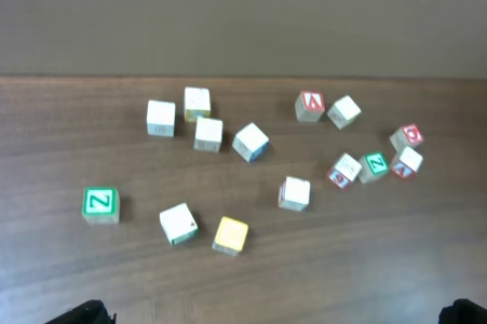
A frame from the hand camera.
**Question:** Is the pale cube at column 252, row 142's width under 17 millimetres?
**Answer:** no

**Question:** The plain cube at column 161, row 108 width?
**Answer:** Approximately 30 millimetres.

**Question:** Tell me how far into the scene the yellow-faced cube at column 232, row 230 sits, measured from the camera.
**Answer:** The depth is 376 millimetres.

